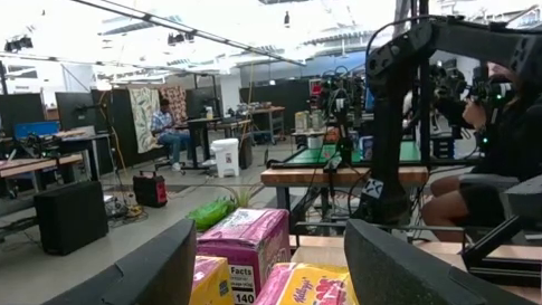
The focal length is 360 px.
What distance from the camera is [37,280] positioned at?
9.109 feet

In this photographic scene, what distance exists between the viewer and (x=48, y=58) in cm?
496.4

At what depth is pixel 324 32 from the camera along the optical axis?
5.535m

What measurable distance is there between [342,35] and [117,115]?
11.529ft

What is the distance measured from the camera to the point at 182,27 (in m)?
5.343

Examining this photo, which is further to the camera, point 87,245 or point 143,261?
point 87,245

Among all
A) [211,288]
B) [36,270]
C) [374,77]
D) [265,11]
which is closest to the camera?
[211,288]

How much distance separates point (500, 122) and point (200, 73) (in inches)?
187.45

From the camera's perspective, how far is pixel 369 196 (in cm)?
70.1

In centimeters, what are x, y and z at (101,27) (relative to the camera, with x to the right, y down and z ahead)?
(-254.6, -187.2, 531.6)

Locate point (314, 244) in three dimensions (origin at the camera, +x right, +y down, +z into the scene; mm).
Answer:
(100, 215, 845)

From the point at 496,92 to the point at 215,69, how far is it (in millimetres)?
4666

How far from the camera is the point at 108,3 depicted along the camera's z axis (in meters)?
4.712

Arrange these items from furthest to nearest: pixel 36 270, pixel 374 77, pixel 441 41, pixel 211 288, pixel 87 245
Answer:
pixel 87 245
pixel 36 270
pixel 374 77
pixel 441 41
pixel 211 288

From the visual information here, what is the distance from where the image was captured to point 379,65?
0.634 m

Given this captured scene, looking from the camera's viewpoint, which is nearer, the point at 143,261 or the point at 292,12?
the point at 143,261

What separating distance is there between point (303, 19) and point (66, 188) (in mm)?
4003

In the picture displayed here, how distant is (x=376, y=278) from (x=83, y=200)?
3.931 m

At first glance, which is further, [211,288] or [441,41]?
[441,41]

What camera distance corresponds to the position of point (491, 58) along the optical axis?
0.490 m

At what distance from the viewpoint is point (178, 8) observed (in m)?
5.258

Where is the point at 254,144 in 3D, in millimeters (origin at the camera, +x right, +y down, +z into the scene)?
(-292, -124, 6024)

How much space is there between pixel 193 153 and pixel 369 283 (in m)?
5.952
